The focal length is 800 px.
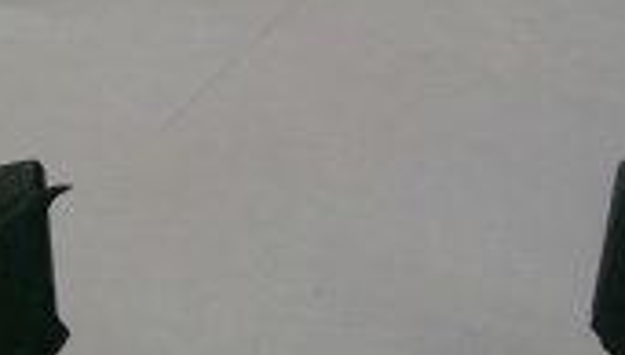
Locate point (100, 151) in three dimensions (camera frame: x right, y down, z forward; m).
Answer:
(-0.066, -0.008, 0.242)

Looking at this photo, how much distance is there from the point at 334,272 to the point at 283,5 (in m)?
0.140

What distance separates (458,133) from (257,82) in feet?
0.230

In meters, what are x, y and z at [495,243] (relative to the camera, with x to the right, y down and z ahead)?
(0.044, 0.016, 0.197)

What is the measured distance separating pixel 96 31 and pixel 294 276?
155 millimetres

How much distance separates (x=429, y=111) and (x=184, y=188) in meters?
0.077

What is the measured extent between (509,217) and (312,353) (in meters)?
0.063

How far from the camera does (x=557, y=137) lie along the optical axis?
0.226 metres

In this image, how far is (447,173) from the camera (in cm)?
21.9

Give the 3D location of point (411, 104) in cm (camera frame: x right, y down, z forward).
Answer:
(3.0, -2.2, 24.5)

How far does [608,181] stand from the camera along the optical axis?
0.211 meters

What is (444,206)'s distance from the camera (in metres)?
0.209

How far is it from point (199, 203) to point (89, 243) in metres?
0.032

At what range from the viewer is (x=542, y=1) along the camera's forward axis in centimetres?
28.2

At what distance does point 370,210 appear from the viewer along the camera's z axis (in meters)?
0.210

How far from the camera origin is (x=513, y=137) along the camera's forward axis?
0.748 ft

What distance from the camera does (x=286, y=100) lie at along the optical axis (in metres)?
0.253

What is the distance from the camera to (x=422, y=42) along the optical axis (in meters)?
0.272
